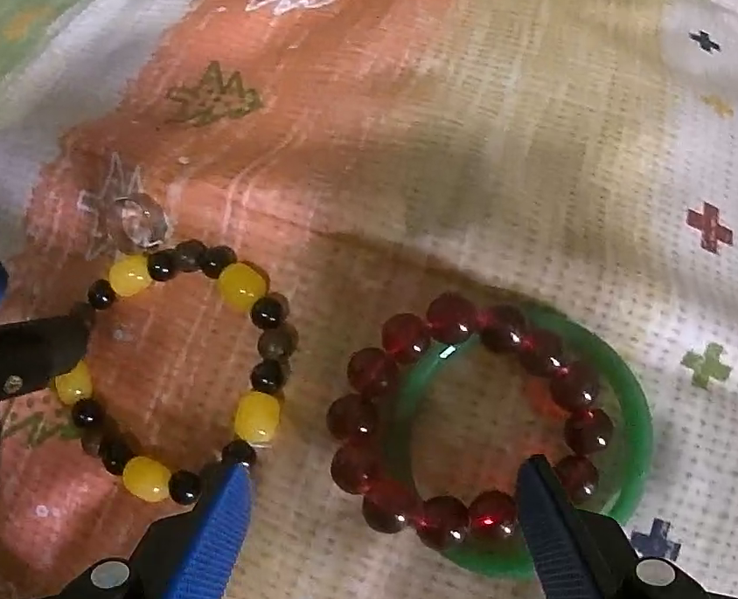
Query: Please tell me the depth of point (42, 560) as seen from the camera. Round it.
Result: about 13 centimetres
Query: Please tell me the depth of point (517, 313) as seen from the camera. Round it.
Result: about 13 centimetres
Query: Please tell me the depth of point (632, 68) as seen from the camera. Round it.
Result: about 19 centimetres
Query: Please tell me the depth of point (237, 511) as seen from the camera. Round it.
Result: about 11 centimetres
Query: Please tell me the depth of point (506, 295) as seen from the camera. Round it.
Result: about 15 centimetres
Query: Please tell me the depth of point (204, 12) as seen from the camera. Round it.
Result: about 21 centimetres
